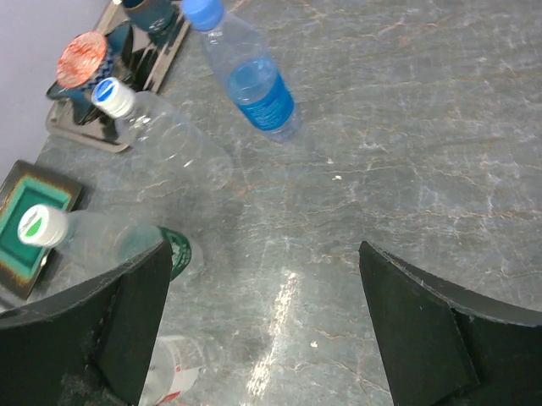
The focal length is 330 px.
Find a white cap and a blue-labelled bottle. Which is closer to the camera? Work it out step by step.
White cap: at (44, 223), depth ≈ 25.7 cm
Blue-labelled bottle: at (241, 63), depth ≈ 32.9 cm
Comparison: 25.7 < 32.9
Closer to the camera: white cap
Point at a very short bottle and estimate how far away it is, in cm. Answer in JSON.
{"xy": [149, 124], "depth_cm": 33.8}
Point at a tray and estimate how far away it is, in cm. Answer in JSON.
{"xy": [155, 50], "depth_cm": 62.5}
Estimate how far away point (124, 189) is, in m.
0.550
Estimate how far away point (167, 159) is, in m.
0.379
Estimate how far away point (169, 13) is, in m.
0.619
